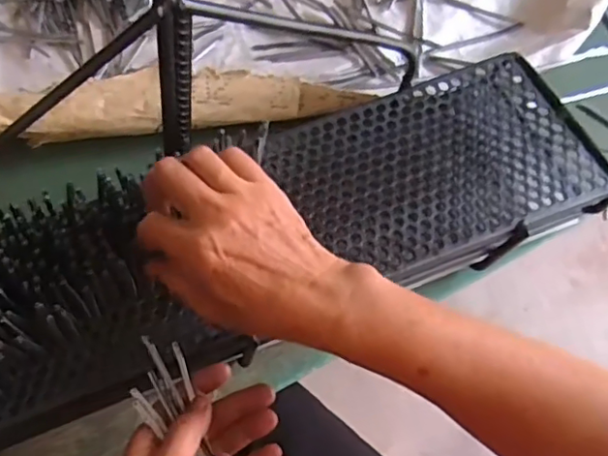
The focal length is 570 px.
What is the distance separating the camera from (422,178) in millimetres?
475

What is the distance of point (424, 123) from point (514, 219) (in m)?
0.102

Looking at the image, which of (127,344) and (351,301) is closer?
(351,301)

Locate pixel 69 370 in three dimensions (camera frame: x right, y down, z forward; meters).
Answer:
(-0.161, 0.098, 0.363)

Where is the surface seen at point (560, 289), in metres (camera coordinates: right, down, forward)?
(0.488, 0.131, 1.288)

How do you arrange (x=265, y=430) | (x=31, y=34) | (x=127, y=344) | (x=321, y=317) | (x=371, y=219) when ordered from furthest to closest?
(x=31, y=34) > (x=371, y=219) > (x=127, y=344) > (x=265, y=430) > (x=321, y=317)

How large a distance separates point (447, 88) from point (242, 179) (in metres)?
0.262

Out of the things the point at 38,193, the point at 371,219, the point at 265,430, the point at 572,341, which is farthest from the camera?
the point at 572,341

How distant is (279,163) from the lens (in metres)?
0.455

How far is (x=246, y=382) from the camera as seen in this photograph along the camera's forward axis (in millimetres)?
450

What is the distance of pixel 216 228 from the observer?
300 mm

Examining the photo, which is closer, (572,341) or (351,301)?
(351,301)

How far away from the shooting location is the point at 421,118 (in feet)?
1.647

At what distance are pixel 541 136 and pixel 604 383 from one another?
248 mm

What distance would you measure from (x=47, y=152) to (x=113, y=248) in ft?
0.690

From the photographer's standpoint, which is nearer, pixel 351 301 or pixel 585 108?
pixel 351 301

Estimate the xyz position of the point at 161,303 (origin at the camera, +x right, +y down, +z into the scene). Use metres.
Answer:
(-0.100, 0.053, 0.385)

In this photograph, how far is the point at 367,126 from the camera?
48.9cm

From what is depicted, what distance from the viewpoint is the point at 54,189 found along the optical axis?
0.514 metres

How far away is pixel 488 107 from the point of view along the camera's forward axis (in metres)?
0.515

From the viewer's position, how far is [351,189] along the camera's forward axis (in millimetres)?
460

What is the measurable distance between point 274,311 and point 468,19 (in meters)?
0.473

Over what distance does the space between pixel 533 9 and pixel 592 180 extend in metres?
0.254
